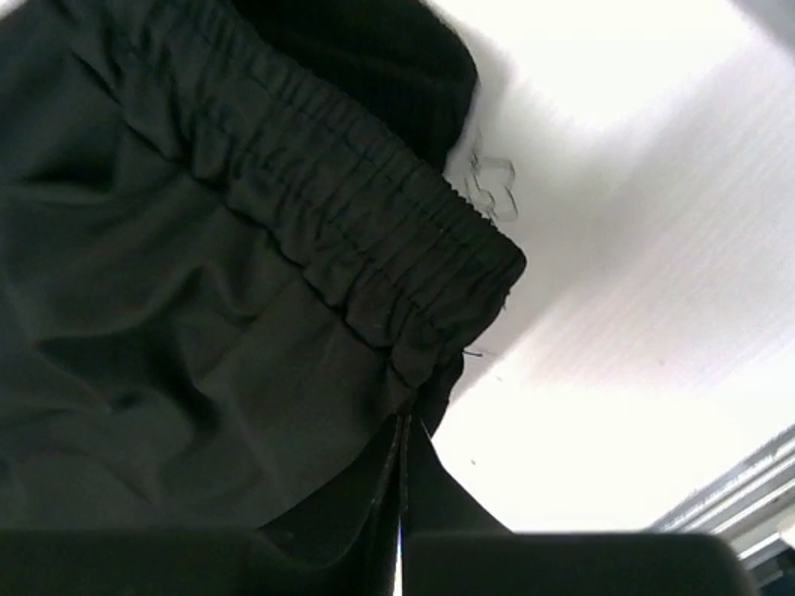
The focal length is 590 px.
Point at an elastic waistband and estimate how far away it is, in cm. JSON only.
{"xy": [386, 240], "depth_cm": 16.3}
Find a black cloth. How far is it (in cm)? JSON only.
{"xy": [211, 273], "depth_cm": 18.3}
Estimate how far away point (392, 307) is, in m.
0.169
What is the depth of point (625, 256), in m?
0.196
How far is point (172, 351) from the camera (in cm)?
20.2
